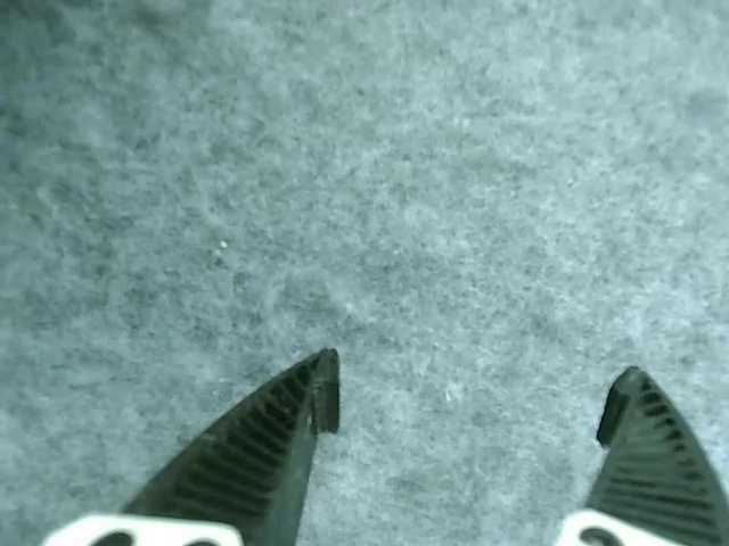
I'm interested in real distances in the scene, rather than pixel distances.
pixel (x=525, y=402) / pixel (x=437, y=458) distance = 2.8 centimetres
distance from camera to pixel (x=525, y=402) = 13.7 centimetres
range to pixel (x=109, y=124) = 12.5 centimetres
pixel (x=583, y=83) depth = 13.7 centimetres
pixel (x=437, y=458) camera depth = 13.5 centimetres
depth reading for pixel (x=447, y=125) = 13.3 centimetres
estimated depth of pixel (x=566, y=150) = 13.7 centimetres
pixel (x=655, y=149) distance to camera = 13.9 centimetres
